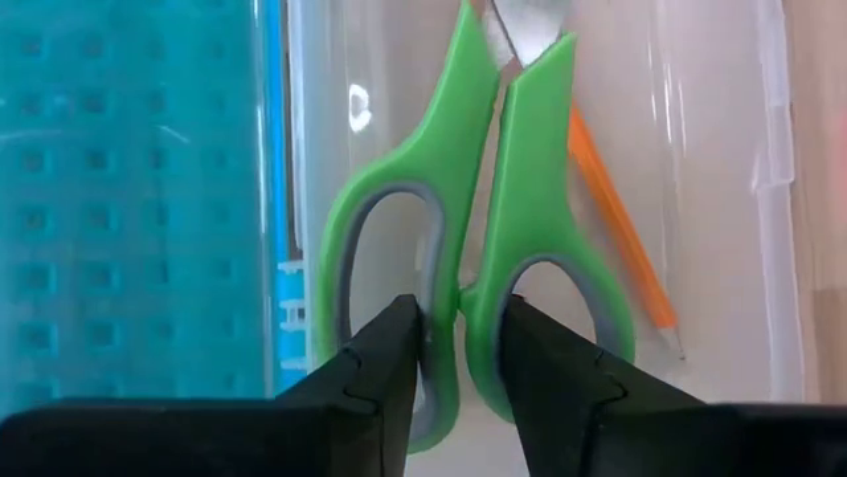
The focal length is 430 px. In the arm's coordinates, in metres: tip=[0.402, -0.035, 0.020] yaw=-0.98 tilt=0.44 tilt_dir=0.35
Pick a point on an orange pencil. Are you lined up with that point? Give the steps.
Orange pencil: at (622, 227)
Where the gripper would land: (466, 317)
Error right in the picture ≈ 0.056 m
Error up in the picture ≈ 0.026 m
Picture right, in the arm's axes = (cos(yaw), sin(yaw)) = (cos(-0.98), sin(-0.98)) = (0.557, -0.830)
Picture up, in the arm's axes = (-sin(yaw), cos(yaw)) = (0.830, 0.557)
Move = error right · picture right + error up · picture up = 0.056 · (0.557, -0.830) + 0.026 · (0.830, 0.557) = (0.053, -0.032) m
Goal = tip + move = (0.402, -0.035) + (0.053, -0.032) = (0.455, -0.067) m
Distance to move = √(0.053² + (-0.032)²) = 0.062 m
Lined up (within 0.02 m)? 0.062 ≥ 0.02, so no
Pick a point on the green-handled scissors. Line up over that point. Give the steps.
Green-handled scissors: at (462, 227)
Where the gripper would land: (466, 317)
Error right in the picture ≈ -0.004 m
Error up in the picture ≈ 0.021 m
Picture right, in the arm's axes = (cos(yaw), sin(yaw)) = (cos(-0.98), sin(-0.98)) = (0.557, -0.830)
Picture up, in the arm's axes = (-sin(yaw), cos(yaw)) = (0.830, 0.557)
Move = error right · picture right + error up · picture up = -0.004 · (0.557, -0.830) + 0.021 · (0.830, 0.557) = (0.015, 0.015) m
Goal = tip + move = (0.402, -0.035) + (0.015, 0.015) = (0.417, -0.020) m
Distance to move = √(0.015² + 0.015²) = 0.021 m
Lined up before moving (within 0.02 m)? 0.021 ≥ 0.02, so no
